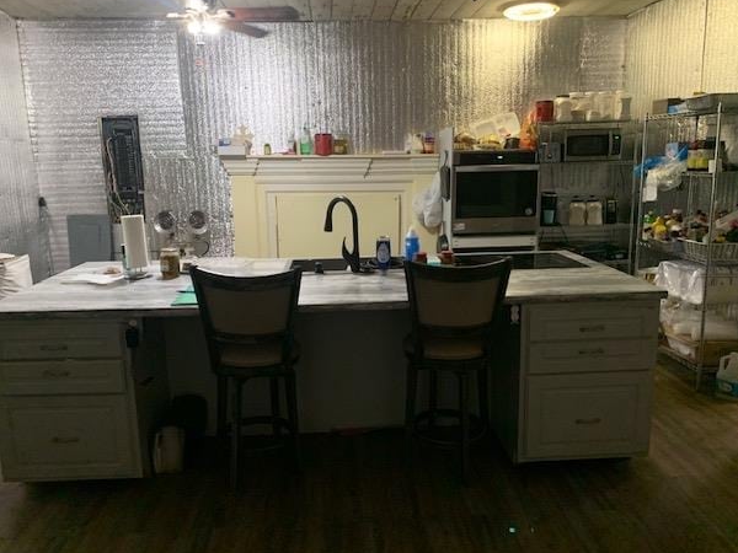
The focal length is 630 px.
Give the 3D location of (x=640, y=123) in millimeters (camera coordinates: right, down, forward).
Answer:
(2016, -1138, 4665)

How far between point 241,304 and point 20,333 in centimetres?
89

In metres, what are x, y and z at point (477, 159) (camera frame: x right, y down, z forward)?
(0.78, -0.84, 4.49)

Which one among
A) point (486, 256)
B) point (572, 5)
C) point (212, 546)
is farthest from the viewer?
point (572, 5)

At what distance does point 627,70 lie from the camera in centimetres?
508

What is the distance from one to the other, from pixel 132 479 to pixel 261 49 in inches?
138

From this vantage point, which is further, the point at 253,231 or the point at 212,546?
the point at 253,231

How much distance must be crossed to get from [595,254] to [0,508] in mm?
3997

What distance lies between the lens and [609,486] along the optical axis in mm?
2566

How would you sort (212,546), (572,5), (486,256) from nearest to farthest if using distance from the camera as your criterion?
(212,546)
(486,256)
(572,5)

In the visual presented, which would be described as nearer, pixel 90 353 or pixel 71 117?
pixel 90 353

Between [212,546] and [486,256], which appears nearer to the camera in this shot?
[212,546]

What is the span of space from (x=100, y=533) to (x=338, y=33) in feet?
13.0

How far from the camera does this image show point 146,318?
2.63m

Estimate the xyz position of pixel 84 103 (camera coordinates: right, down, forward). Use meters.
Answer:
(-2.24, -1.36, 4.96)

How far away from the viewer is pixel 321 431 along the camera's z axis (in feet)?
9.96

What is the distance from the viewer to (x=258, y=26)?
16.0ft

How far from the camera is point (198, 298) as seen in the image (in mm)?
2310

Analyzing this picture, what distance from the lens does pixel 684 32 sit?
4204mm

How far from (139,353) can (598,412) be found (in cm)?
190

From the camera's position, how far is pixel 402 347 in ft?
9.26

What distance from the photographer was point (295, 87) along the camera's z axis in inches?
197

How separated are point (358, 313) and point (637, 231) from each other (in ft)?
8.70
